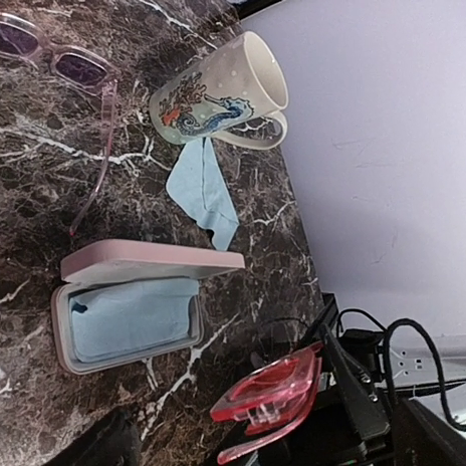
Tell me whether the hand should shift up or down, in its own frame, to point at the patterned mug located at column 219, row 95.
up
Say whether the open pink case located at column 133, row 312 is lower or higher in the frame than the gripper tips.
higher
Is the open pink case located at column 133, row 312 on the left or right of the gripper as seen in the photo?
left
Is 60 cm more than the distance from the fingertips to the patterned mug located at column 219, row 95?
yes
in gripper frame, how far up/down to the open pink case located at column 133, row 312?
8.5 cm down
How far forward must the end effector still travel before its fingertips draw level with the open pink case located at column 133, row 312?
17.3 cm
